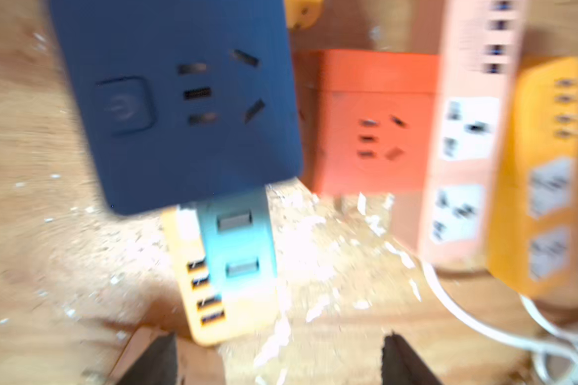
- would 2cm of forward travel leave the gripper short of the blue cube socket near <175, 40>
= Yes
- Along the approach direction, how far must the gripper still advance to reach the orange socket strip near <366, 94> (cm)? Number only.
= 8.3
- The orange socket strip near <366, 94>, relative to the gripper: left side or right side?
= right
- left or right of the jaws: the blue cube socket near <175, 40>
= left
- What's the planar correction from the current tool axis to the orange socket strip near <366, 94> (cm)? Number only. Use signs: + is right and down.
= (4.1, -4.6)
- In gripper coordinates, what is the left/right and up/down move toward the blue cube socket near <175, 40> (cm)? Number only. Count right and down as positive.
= (-2.6, -7.5)
